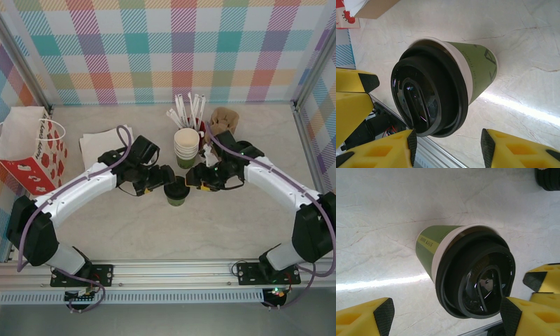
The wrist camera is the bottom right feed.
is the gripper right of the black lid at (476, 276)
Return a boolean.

False

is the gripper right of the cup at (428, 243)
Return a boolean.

True

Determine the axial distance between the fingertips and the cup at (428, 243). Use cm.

About 7.3 centimeters along the axis.

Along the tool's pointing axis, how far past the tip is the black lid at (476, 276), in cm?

I'd say 2.6 centimeters.

